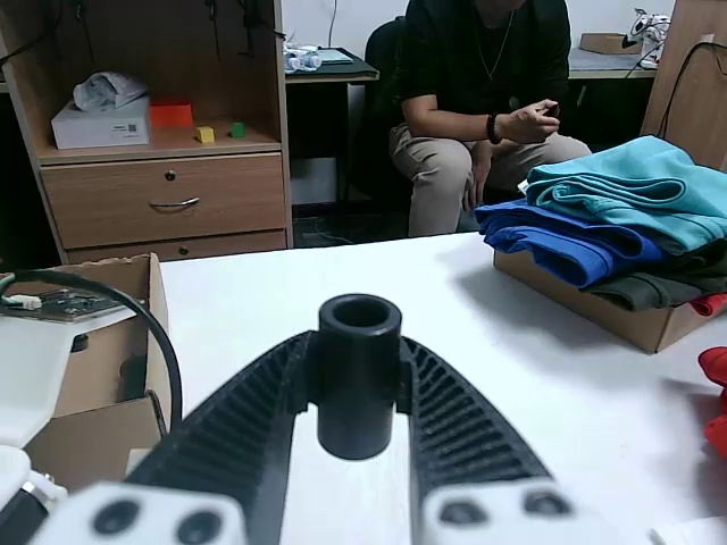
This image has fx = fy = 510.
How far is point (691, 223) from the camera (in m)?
0.31
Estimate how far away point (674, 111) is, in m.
1.37
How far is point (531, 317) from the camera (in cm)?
37.4
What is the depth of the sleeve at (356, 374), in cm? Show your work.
True span ~ 4.3 cm
Edge pixels: (354, 460), (359, 294)
Apparent span = sqrt((359 - 354)**2 + (460 - 294)**2) = 166 px
Distance from the camera = focal length * true span / apparent span = 510 * 4.3 / 166 = 13.2 cm
